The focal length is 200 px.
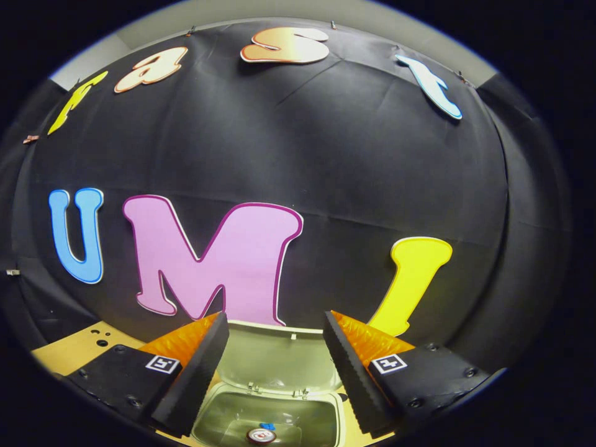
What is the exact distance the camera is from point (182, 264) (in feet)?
0.993

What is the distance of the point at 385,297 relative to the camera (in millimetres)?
337

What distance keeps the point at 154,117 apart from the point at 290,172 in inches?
11.90

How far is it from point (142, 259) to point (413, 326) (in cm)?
63.0

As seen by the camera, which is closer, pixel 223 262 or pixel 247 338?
pixel 247 338

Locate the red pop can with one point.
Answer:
(261, 436)

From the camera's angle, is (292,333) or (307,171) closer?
(292,333)

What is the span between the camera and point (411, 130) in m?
0.295

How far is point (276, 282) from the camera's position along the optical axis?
12.56 inches

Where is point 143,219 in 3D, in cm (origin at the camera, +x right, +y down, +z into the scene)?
(-27.9, -1.1, 28.3)

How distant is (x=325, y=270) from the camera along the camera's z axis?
321mm

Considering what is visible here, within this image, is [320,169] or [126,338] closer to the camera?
[320,169]

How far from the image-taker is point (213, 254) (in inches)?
11.94

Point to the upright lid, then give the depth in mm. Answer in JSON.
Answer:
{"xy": [275, 357], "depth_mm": 168}

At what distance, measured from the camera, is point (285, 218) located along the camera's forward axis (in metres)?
0.301

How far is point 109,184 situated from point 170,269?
248 mm

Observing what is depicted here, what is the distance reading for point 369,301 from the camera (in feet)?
1.113

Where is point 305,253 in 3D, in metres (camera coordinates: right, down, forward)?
(0.012, 0.054, 0.314)

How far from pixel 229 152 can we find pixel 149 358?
0.310 m
